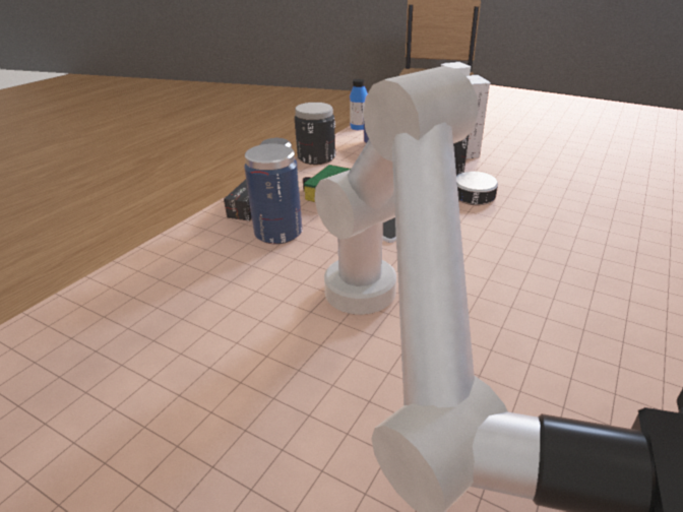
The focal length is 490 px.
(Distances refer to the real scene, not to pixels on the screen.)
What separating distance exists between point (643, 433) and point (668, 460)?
24 mm

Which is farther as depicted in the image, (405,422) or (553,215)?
(553,215)

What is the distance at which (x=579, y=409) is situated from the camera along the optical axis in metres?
0.513

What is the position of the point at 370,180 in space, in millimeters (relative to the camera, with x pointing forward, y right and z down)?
(536, 33, -84)

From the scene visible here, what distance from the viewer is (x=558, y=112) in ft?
4.494

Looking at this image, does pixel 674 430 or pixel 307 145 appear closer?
pixel 674 430

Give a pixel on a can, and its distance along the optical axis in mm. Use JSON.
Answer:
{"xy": [476, 188], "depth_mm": 890}

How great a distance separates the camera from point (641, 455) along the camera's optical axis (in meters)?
0.320

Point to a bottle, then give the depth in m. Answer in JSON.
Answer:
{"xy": [357, 104], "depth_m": 1.230}

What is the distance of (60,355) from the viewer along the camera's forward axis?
612 mm

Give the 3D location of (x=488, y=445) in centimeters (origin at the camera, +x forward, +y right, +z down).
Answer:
(34.7, 10.7, 13.7)

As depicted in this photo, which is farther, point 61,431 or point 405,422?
point 61,431

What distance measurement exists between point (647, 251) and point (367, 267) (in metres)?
0.482

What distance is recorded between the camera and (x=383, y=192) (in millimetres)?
548

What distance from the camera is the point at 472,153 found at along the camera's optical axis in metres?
1.091

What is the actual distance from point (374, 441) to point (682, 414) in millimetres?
234

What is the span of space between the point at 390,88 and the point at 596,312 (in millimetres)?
431

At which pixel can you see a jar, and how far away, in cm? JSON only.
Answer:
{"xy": [315, 133], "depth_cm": 103.8}

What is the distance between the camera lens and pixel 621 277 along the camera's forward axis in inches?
27.81

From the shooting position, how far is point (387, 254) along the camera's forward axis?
2.548 ft
